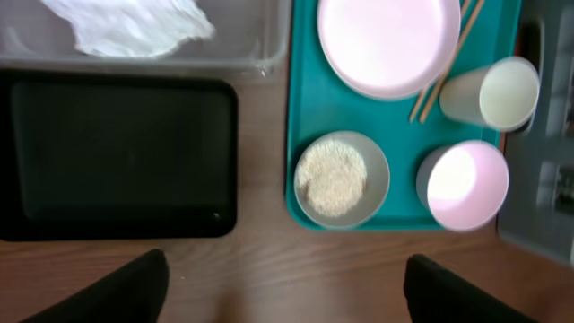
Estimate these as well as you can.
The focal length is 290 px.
> Along the approach axis only, how far from the fingertips to the black tray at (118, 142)?
Options: 40.5 cm | 16.5 cm | 10.5 cm | 25.8 cm
25.8 cm
> How long is a straight line from the fingertips to the cup at (489, 98)?
Options: 68.7 cm | 34.2 cm
34.2 cm
> Relative to the gripper, how far over to the left or right is the rice?
Options: 6.0 cm to the right | 6.0 cm to the left
6.0 cm to the right
> How far to the left or right of where the gripper is pointing is the black tray?
Options: 20.7 cm to the right | 20.7 cm to the left
20.7 cm to the left
> From the tips of the fingers, how far forward along the approach axis is the rice?
Options: 13.1 cm | 27.3 cm
27.3 cm
